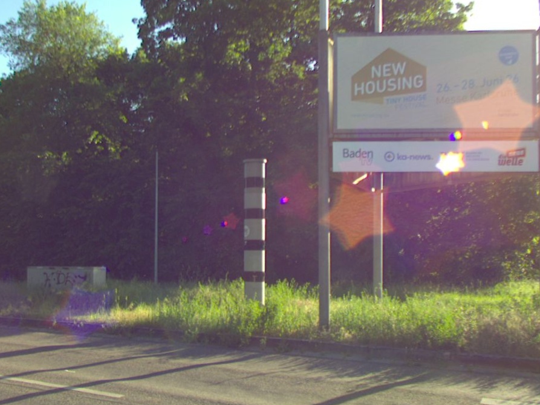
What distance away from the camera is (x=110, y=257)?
31060 millimetres

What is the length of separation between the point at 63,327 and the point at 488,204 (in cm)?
2339

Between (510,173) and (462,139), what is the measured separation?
92 cm

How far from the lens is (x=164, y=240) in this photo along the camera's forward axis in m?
36.5

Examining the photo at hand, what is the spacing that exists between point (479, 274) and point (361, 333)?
2248 cm

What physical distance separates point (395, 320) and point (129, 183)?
2552cm

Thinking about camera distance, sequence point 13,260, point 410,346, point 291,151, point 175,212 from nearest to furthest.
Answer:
point 410,346
point 291,151
point 175,212
point 13,260

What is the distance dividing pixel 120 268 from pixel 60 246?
508 centimetres

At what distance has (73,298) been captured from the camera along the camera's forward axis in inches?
516

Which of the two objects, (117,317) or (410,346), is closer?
(410,346)

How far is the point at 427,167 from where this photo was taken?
9.73 metres

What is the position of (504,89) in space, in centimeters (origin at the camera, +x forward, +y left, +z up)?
(996, -338, 161)

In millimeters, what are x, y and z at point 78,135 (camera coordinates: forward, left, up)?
(33250, 10874, 3790)

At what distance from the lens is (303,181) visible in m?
27.7

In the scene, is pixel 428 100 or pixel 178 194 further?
pixel 178 194

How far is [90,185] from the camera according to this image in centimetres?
3304

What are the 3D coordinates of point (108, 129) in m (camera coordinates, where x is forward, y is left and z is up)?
(34.60, 9.46, 4.20)

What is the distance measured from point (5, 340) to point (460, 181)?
8.20 meters

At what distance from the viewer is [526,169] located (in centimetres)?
987

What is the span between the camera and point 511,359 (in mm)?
7681

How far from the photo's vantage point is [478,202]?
29466 millimetres

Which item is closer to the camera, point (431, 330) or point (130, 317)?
point (431, 330)

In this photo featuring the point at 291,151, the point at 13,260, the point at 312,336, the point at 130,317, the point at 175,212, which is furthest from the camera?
the point at 13,260
